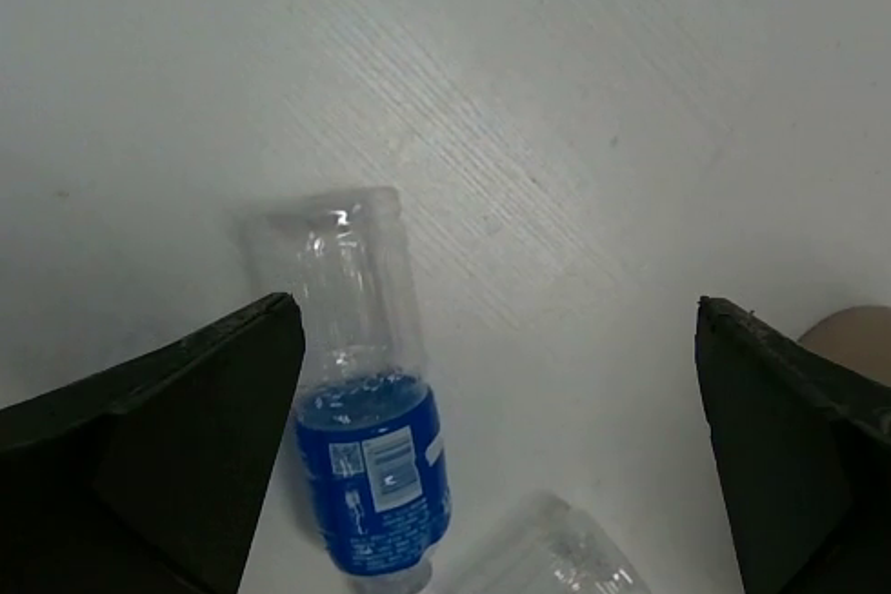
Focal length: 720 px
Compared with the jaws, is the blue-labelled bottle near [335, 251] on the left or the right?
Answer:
Left.
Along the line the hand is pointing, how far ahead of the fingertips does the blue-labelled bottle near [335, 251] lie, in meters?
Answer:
0.13 m.
